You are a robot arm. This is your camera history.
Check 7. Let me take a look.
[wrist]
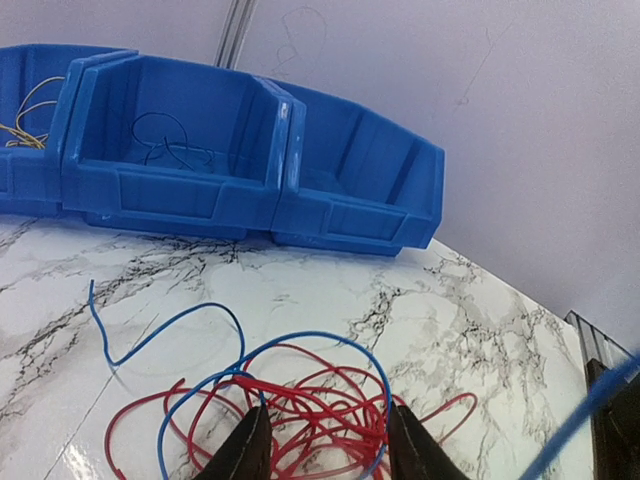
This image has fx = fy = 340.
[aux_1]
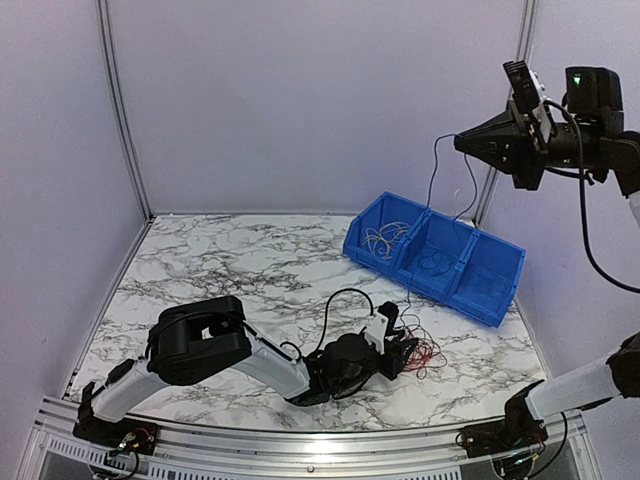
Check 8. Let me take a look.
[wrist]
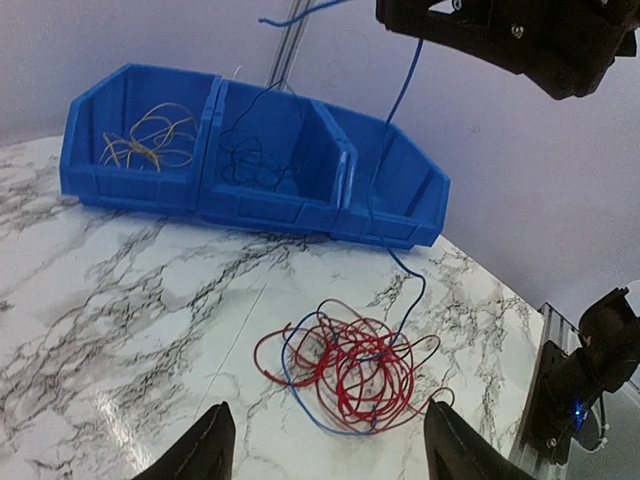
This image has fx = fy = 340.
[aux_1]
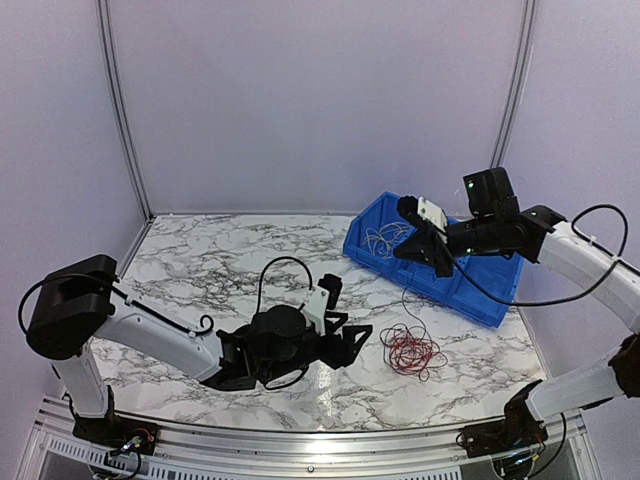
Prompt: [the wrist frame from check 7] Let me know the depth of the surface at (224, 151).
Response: The camera is 0.414 m from the surface at (224, 151).

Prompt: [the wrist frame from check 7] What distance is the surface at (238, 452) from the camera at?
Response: Close to 0.066 m.

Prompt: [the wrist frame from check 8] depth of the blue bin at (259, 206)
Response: 0.349 m.

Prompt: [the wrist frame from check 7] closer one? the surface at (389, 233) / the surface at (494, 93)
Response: The surface at (389, 233) is closer to the camera.

